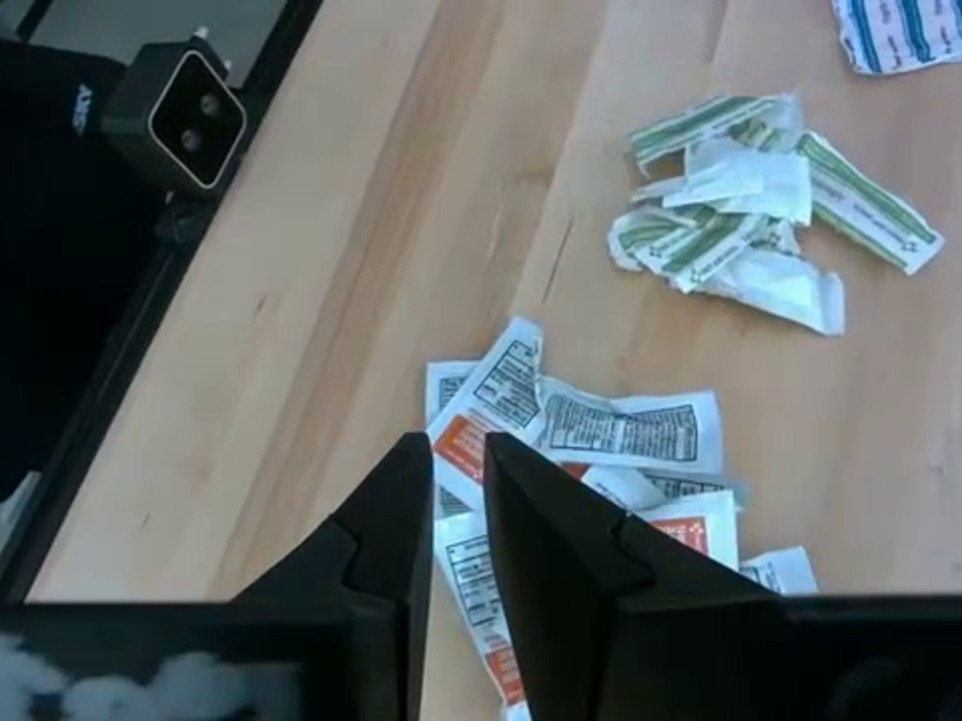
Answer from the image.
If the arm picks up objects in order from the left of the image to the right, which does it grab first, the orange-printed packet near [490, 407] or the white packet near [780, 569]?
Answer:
the orange-printed packet
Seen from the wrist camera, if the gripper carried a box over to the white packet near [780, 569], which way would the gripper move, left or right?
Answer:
right
